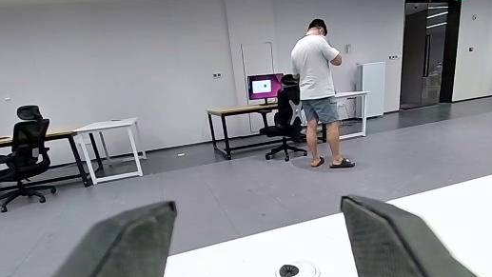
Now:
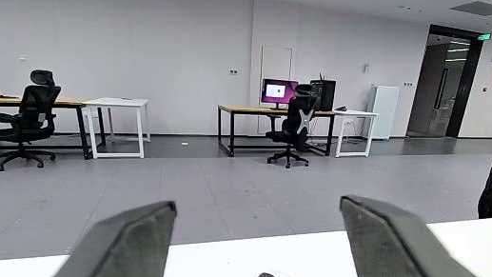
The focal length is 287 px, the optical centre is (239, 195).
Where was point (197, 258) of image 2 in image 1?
[210, 262]
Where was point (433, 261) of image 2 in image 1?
on the gripper
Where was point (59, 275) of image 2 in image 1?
on the gripper
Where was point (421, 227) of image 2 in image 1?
on the gripper
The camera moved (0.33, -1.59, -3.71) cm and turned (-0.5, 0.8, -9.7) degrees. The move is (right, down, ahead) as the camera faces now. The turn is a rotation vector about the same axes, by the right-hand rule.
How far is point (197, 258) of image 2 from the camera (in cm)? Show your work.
Same point in image 1: (210, 262)
Lens distortion: small
Corrected for the turn = (210, 262) rotated by (0.5, -0.8, 9.7) degrees = (195, 253)
Shift in y = 253 - 258 = -5 px, too small to triangulate
Depth ≈ 50.3 cm
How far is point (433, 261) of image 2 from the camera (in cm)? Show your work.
Same point in image 1: it moves with the camera, so can't triangulate
Depth ≈ 6.0 cm
